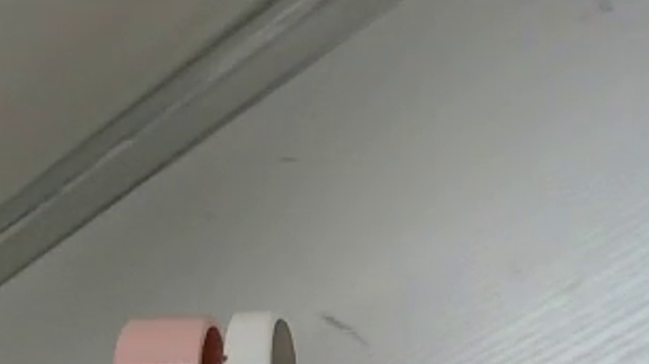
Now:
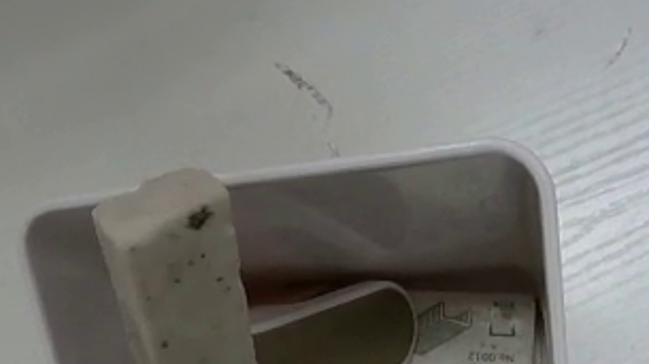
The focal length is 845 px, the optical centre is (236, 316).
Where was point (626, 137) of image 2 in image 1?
[595, 343]
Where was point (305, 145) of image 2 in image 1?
out of view
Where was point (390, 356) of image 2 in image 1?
out of view
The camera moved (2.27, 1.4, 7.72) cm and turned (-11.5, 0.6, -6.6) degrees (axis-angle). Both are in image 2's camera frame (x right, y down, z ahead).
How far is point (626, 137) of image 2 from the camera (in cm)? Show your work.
Match in image 1: (595, 343)
Lens distortion: small
Without the rotation = (595, 343) rotated by (11.5, -0.6, 6.6) degrees = (592, 214)
Shift in y = 214 - 137 = 77 px
Pixels from centre = 214 - 316 = -102 px
Depth = (focal length * move down - pixels from centre * move ahead) / shift = (845 * 1.4 - (-102) * 7.72) / 77 = (1183 - (-787.44)) / 77 = 1970.44 / 77 = 25.6 cm
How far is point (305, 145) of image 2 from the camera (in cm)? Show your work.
Match in image 1: out of view, so can't triangulate
Depth by eye: about 28.2 cm
